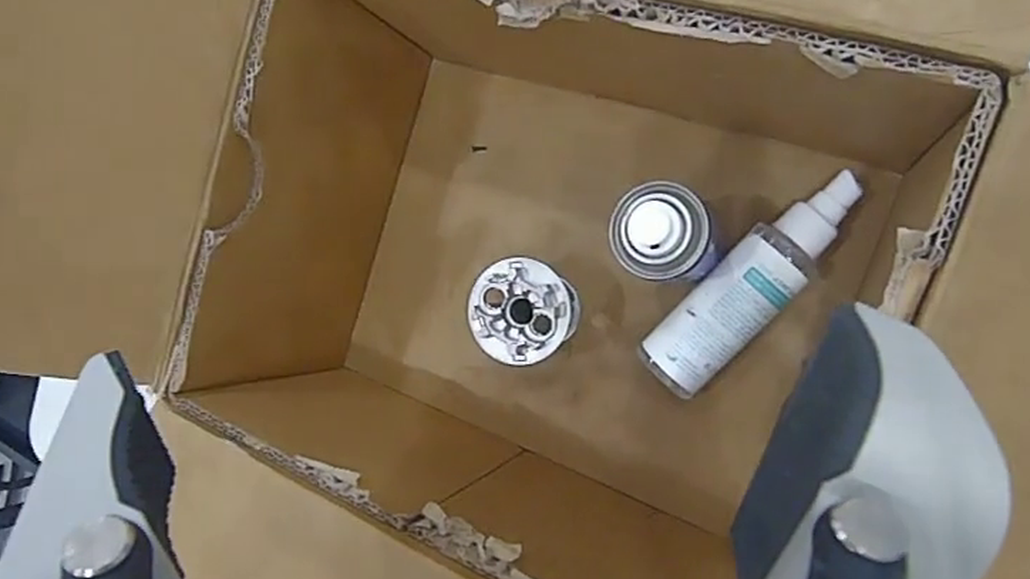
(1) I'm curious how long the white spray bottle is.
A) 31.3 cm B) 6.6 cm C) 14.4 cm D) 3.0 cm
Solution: C)
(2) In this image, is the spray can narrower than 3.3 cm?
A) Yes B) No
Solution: B)
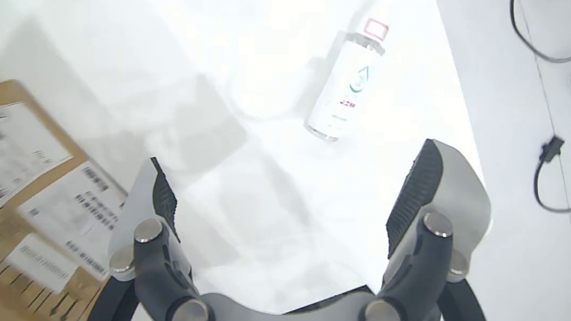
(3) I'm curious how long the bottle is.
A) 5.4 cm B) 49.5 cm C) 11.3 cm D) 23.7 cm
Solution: C)
